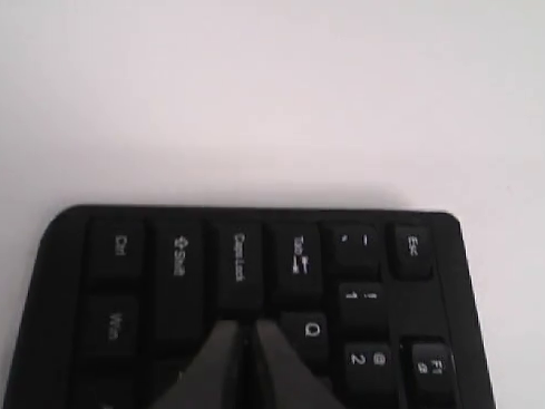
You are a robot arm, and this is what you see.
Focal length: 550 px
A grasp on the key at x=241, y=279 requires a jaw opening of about 1.4 cm.
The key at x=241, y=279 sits 16.9 cm from the camera.
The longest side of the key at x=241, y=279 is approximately 2.8 cm.
